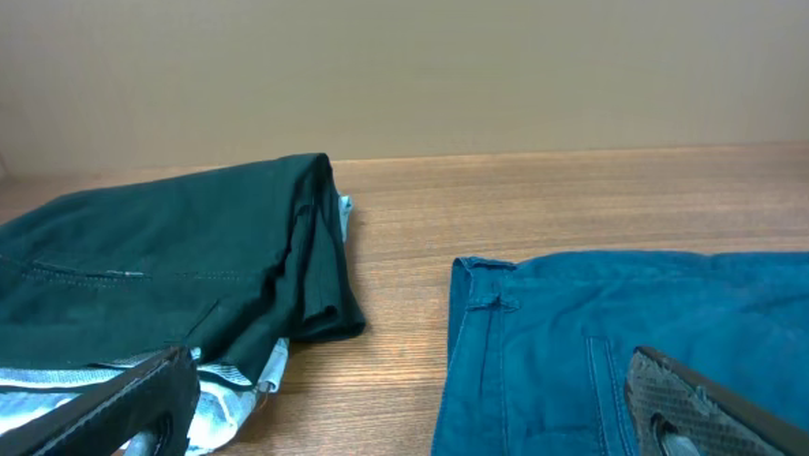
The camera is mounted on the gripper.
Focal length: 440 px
Which way to the blue garment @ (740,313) from the tool tip, left or right?
Right.
Give the depth of the blue garment relative to the camera.
12.6 inches.
